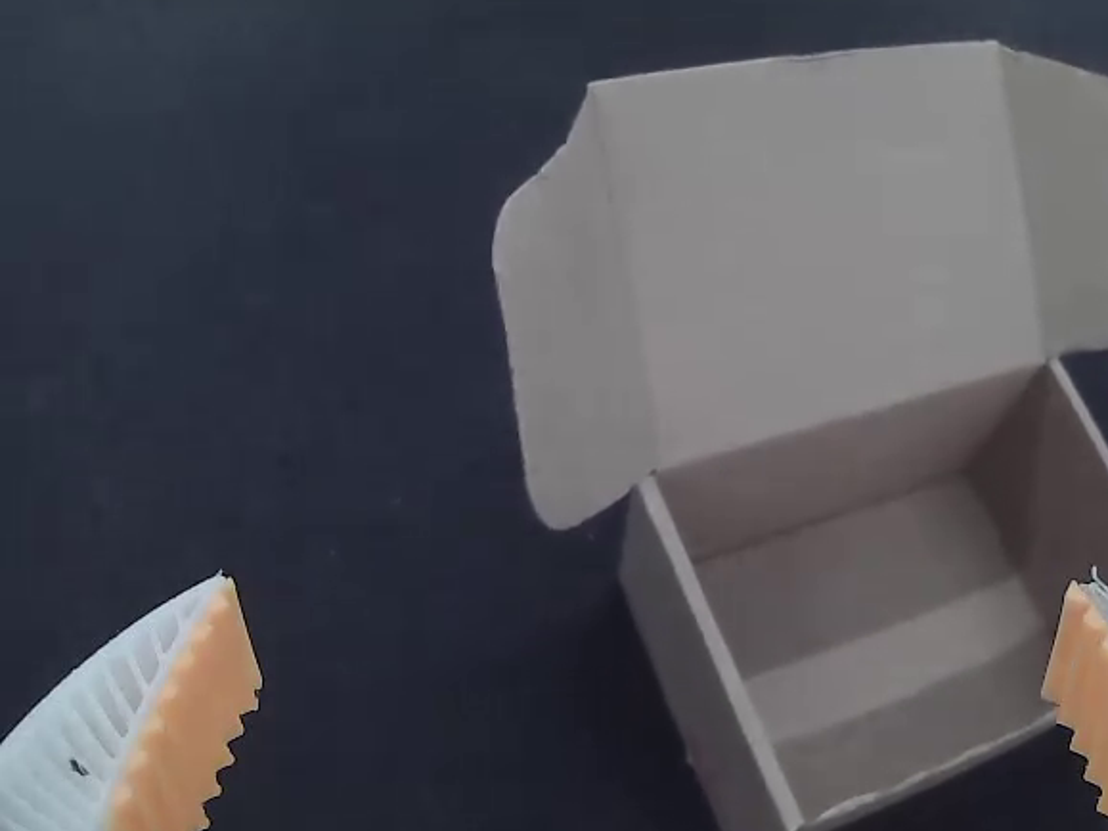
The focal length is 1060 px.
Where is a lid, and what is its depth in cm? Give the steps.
Position in the image: (772, 247)
Opposite edges: (794, 58), (899, 399)
Span in pixels = √((899 − 794)² + (399 − 58)²) = 357 px
True span ≈ 12.4 cm
Depth = focal length × true span / span in pixels = 1060 × 12.4 / 357 = 36.8 cm
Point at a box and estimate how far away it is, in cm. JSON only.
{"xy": [797, 280], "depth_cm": 34.6}
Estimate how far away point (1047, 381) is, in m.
0.385
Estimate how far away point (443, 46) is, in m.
0.585
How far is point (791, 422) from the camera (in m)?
0.353
